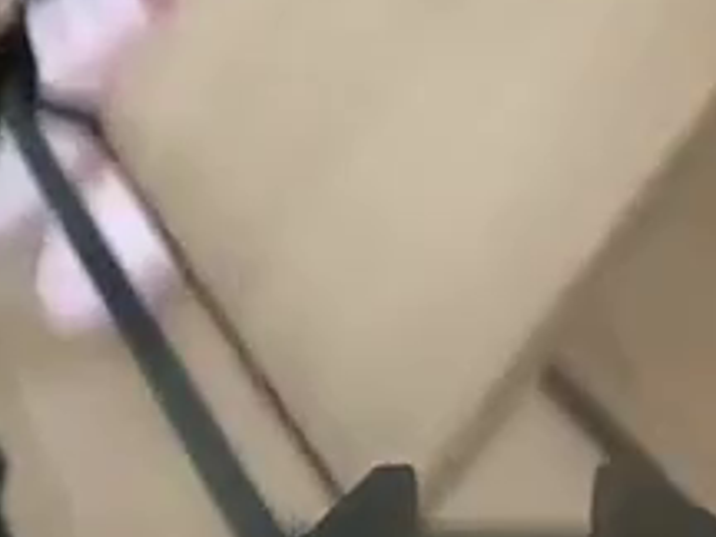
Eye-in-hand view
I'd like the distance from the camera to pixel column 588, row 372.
0.384 m.
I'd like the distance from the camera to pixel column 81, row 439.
0.613 m.
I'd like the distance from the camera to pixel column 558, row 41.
0.243 m.
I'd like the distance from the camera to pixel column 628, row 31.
0.230 m.
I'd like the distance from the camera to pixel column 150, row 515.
0.548 m.
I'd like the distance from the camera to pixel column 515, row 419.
0.402 m.
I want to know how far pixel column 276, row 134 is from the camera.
0.310 m.
